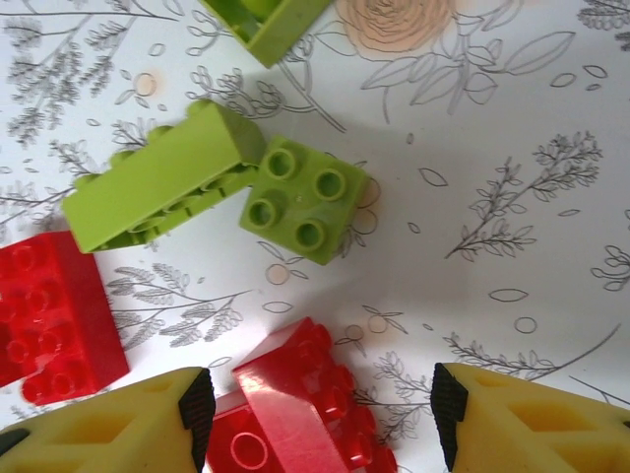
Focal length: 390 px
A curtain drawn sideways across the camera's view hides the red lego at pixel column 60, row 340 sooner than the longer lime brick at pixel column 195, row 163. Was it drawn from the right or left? left
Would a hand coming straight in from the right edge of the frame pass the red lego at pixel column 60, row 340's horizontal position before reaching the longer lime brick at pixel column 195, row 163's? no
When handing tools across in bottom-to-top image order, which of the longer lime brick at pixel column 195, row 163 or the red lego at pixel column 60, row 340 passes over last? the longer lime brick
